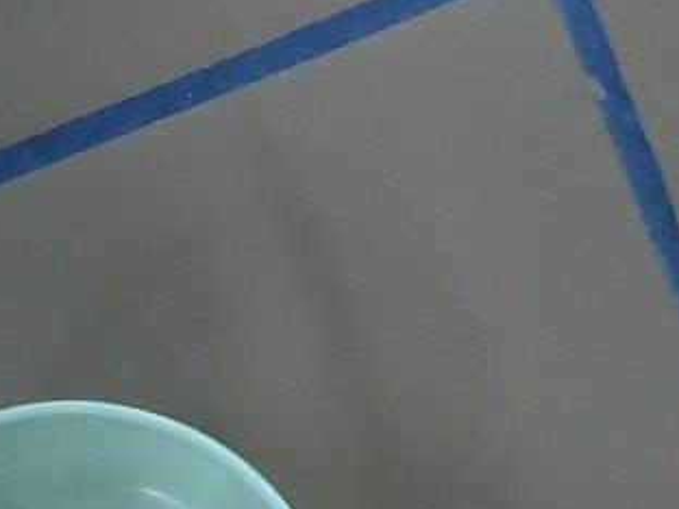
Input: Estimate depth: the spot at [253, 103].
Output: Its depth is about 29.9 centimeters.
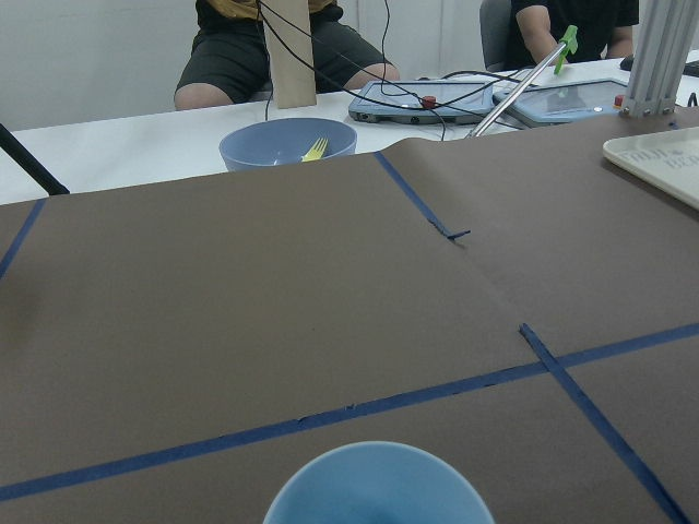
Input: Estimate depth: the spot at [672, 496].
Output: Its depth is about 25.3 centimeters.
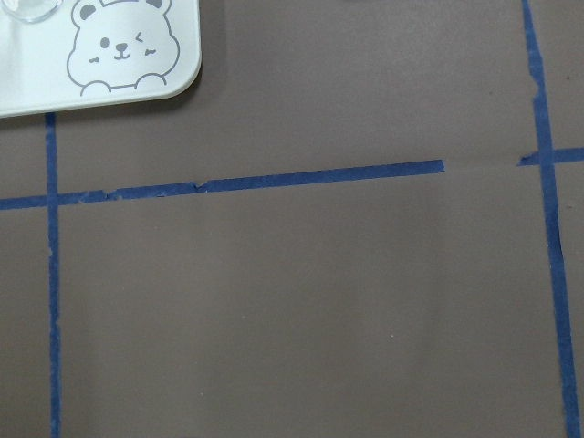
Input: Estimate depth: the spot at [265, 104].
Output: Its depth is about 34.3 centimeters.
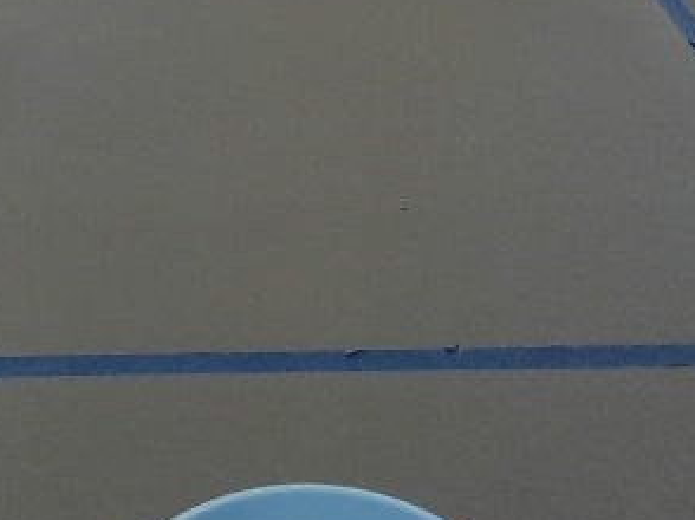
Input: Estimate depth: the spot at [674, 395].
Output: Its depth is about 33.8 centimeters.
